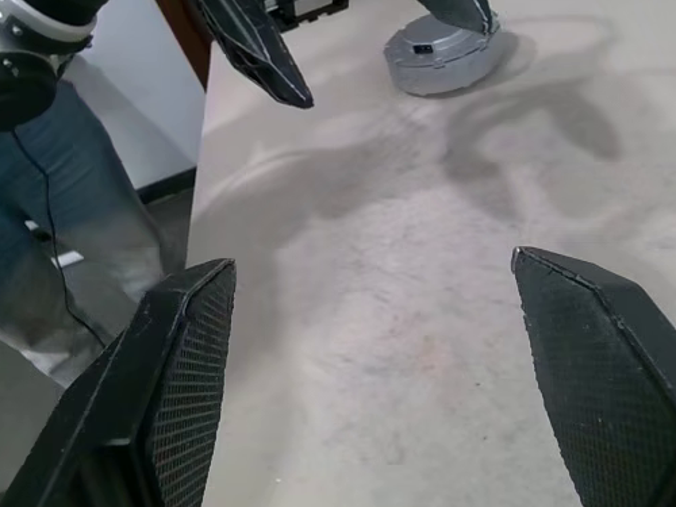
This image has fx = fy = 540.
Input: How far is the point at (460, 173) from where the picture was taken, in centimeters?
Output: 32.9 cm
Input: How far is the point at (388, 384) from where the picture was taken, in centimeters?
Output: 24.7 cm
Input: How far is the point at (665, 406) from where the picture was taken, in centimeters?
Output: 6.2 cm
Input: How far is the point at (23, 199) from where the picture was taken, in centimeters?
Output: 72.5 cm
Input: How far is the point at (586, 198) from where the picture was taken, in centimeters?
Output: 28.1 cm
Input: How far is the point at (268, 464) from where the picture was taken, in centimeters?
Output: 24.0 cm
